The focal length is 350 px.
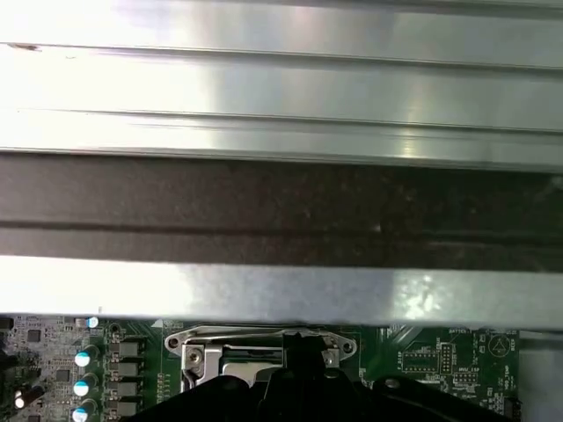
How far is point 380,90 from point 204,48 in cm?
10.7

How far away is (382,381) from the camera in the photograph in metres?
0.109

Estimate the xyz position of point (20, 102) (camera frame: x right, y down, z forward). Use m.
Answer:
(-0.156, -0.068, 0.206)

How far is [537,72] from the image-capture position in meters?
0.204

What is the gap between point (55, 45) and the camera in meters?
0.204

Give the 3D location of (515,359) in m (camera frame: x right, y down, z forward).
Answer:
(0.131, 0.080, 0.191)

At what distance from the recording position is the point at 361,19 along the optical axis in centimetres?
20.3

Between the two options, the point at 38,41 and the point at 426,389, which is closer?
the point at 426,389

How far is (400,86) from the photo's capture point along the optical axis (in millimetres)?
207

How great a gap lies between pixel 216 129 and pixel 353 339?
0.144 metres

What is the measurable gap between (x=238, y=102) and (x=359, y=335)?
15.1 cm

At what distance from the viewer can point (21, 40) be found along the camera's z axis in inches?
7.99

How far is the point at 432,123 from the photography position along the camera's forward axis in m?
0.208

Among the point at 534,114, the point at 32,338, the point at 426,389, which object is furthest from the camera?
the point at 534,114

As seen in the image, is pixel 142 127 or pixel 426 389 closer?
pixel 426 389

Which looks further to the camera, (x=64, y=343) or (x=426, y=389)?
(x=64, y=343)

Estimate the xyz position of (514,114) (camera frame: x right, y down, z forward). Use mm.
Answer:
(139, -61, 206)

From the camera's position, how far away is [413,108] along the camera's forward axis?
207 millimetres

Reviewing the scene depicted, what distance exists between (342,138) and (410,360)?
132mm

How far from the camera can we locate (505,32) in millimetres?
202

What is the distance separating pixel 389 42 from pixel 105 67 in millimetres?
170

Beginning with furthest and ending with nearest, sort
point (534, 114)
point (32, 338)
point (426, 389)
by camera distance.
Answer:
point (534, 114), point (32, 338), point (426, 389)

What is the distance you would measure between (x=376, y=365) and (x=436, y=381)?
1.39 inches
